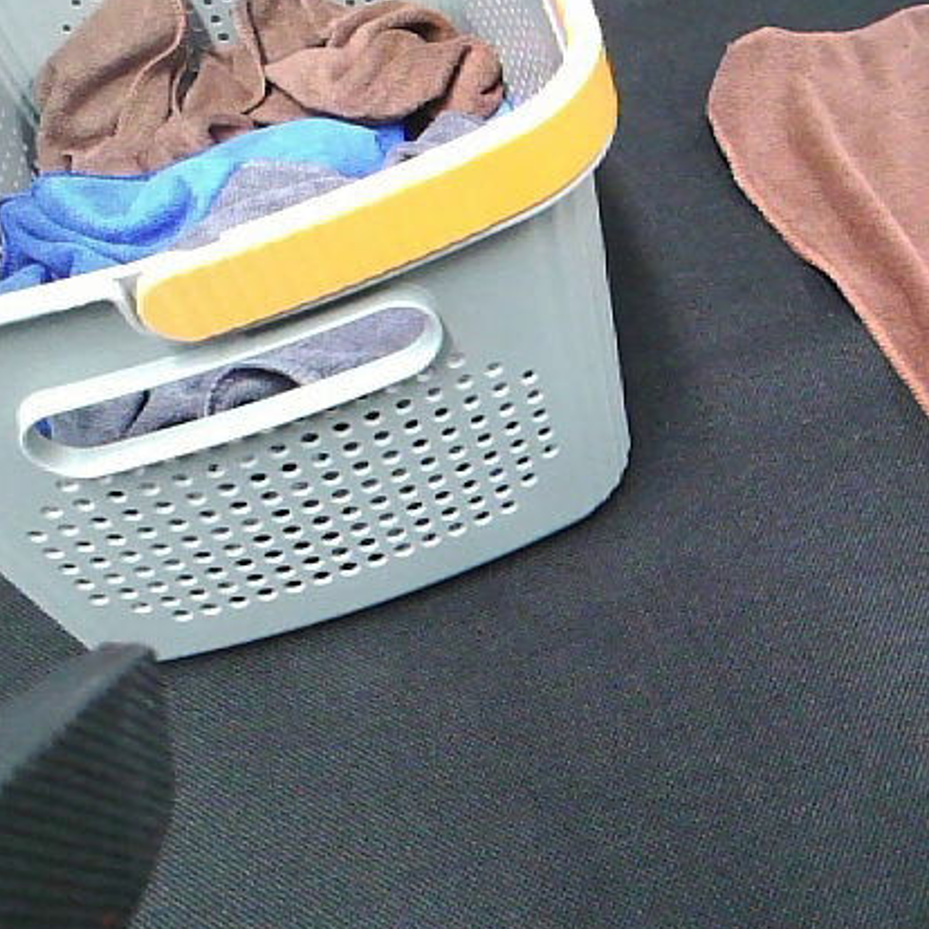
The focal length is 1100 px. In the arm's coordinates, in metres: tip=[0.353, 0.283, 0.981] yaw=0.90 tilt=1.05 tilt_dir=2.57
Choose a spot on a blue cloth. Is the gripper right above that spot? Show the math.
Blue cloth: at (169, 187)
Spot straight below the gripper: below the picture
Error right in the picture ~ -0.201 m
Error up in the picture ~ 0.335 m
Picture right, in the arm's axes = (cos(yaw), sin(yaw)) = (cos(0.90), sin(0.90)) = (0.622, 0.783)
Picture up, in the arm's axes = (-sin(yaw), cos(yaw)) = (-0.783, 0.622)
Move = error right * picture right + error up * picture up = -0.201 * (0.622, 0.783) + 0.335 * (-0.783, 0.622) = (-0.387, 0.051) m
New position = tip + move = (0.353, 0.283) + (-0.387, 0.051) = (-0.034, 0.334) m
Length of the move = sqrt((-0.387)**2 + 0.051**2) = 0.390 m
Lined up (within 0.02 m)? 0.390 >= 0.02, so no
